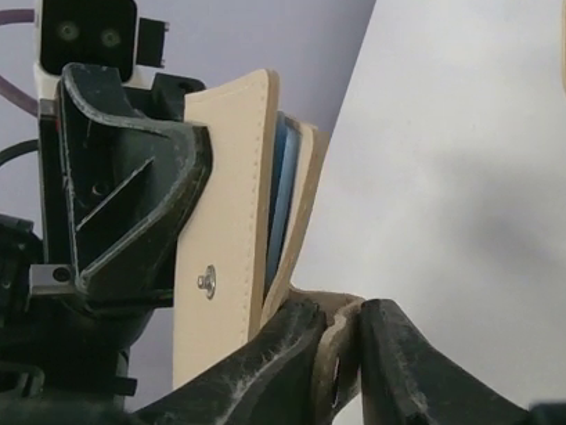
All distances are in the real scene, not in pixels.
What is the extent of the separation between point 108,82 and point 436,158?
0.811 feet

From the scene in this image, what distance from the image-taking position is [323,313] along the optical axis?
131 mm

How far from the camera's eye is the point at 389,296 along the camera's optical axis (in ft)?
1.437

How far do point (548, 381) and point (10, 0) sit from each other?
59.4 centimetres

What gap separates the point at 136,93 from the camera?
271 millimetres

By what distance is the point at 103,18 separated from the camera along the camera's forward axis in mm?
289

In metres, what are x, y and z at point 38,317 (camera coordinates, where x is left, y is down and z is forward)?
(0.120, 0.053, 0.308)

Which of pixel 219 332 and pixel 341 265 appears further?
pixel 341 265

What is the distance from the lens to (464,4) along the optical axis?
43.5 centimetres

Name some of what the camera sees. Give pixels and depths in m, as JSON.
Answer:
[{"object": "holder", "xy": [235, 208], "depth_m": 0.142}]

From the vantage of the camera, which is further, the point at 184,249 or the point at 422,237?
the point at 422,237

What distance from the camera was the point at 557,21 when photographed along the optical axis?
326 mm

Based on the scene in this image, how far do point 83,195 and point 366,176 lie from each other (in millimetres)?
340

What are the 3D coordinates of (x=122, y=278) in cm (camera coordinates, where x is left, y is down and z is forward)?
(5.4, 2.3, 20.9)

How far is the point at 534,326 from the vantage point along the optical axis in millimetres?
285

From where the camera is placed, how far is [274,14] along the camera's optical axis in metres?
0.668

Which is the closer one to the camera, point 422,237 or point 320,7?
point 422,237

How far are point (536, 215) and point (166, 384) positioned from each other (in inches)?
22.46
